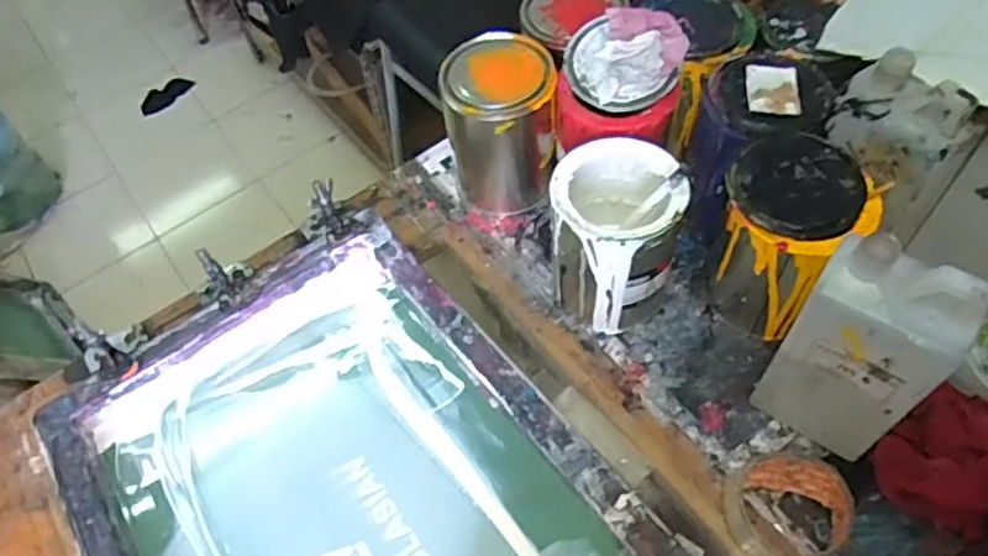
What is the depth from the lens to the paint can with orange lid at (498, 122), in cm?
71.4
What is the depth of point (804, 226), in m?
0.560
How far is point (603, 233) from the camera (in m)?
0.580
